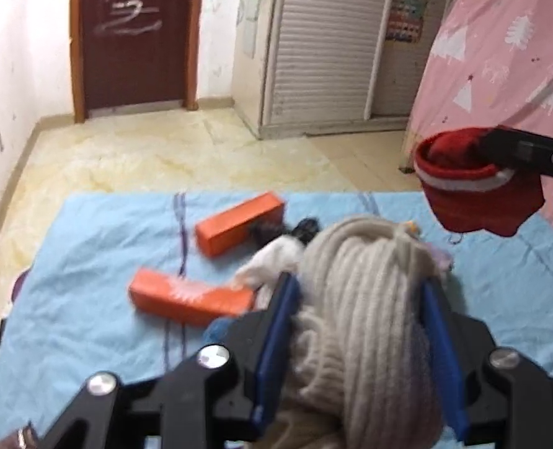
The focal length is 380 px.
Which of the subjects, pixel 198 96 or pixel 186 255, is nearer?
pixel 186 255

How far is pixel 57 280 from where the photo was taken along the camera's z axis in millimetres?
285

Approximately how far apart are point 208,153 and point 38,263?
188.1cm

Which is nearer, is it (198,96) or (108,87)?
(108,87)

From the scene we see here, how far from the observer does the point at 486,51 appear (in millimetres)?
1444

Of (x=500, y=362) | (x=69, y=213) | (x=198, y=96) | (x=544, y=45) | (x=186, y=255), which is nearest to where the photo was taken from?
(x=500, y=362)

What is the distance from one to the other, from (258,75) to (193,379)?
222.1cm

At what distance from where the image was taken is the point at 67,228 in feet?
1.122

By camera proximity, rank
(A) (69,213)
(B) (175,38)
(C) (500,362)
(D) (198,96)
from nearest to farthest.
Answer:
(C) (500,362) → (A) (69,213) → (B) (175,38) → (D) (198,96)

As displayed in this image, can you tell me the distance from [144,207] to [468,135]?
31.9 centimetres

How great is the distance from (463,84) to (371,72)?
2.695 feet

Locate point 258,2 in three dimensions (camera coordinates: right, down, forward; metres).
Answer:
(-0.160, -1.268, 1.946)

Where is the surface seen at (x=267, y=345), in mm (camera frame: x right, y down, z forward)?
(-3, 28, 86)

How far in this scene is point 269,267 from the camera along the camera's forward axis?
0.268m

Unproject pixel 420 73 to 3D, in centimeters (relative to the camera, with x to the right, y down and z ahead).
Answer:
(101.2, -109.9, 246.5)

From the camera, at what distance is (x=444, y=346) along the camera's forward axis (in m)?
0.079

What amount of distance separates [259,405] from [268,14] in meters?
2.137

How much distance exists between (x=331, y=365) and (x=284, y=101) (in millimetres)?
2263

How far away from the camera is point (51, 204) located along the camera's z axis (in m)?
1.630

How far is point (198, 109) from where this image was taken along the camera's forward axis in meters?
2.664

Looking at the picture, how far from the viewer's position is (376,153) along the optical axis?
2277 mm

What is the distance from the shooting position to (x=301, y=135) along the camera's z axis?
239.7 centimetres

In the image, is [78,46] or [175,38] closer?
[78,46]
